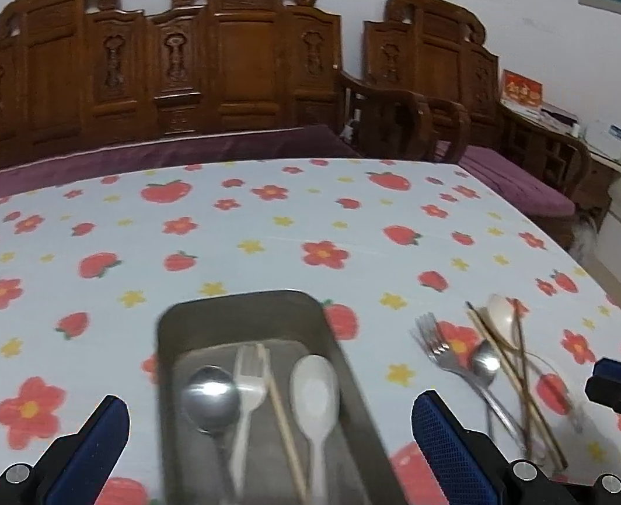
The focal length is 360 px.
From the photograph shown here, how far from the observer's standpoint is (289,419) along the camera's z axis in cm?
23.6

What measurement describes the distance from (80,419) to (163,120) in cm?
112.6

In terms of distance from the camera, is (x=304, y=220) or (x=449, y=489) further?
(x=304, y=220)

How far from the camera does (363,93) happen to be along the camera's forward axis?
104.0 cm

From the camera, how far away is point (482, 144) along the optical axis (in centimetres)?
148.1

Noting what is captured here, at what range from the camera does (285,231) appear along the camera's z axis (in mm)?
451

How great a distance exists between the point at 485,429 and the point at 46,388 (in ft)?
1.198

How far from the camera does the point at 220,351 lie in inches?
10.90

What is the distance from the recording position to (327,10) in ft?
3.787

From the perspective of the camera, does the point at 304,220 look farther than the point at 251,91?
No

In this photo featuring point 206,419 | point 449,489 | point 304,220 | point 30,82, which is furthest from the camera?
point 30,82

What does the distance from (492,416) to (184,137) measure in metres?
1.147

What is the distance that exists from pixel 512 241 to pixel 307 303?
0.416 meters

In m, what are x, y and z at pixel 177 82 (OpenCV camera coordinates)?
(-0.436, -0.601, 1.084)

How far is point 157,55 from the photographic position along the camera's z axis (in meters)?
1.028

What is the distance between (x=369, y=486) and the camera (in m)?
0.196

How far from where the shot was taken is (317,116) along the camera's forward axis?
4.143 feet

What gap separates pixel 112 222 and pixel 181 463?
356 mm

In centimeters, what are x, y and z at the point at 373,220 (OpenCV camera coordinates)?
(8.8, -4.5, 49.9)

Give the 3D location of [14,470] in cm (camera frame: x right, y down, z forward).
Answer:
(-6.8, 4.8, 5.0)

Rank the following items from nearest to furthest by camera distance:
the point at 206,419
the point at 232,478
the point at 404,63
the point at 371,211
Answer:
1. the point at 232,478
2. the point at 206,419
3. the point at 371,211
4. the point at 404,63

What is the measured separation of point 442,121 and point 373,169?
50.5 centimetres

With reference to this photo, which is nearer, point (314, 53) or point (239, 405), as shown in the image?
point (239, 405)
